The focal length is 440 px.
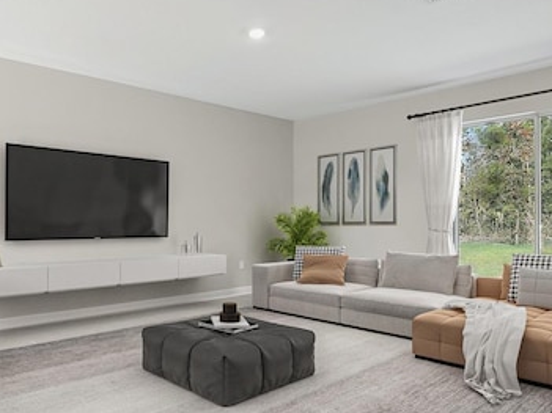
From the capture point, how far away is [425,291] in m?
4.69

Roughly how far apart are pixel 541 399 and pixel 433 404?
679 millimetres

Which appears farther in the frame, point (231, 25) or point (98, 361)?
point (231, 25)

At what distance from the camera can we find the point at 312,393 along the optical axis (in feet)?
8.84

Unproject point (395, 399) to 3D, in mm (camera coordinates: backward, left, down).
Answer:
(-2686, -688, 1162)

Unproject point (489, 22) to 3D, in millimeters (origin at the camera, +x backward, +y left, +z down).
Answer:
(-3985, -1666, -1465)

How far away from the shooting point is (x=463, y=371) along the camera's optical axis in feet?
10.8

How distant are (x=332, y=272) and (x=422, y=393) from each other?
2.36 m

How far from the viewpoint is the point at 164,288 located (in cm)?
525

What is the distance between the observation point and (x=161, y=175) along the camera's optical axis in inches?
204

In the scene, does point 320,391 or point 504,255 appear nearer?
point 320,391

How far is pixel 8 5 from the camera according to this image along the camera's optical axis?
305 cm

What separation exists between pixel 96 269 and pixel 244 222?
2.59 m

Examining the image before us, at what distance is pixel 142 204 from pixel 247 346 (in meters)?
2.87

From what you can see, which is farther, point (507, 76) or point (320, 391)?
point (507, 76)

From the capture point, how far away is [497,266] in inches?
216

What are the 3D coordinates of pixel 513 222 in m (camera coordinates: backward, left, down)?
(-5.34, -2.55, 0.20)

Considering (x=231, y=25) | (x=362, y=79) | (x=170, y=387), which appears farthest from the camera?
(x=362, y=79)

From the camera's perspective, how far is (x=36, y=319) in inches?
159

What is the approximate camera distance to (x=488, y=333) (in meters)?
3.16

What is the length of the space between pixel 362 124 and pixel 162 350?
4623 millimetres

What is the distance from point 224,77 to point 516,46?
278 cm

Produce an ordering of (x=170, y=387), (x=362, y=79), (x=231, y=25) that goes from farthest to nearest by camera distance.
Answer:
(x=362, y=79) > (x=231, y=25) > (x=170, y=387)
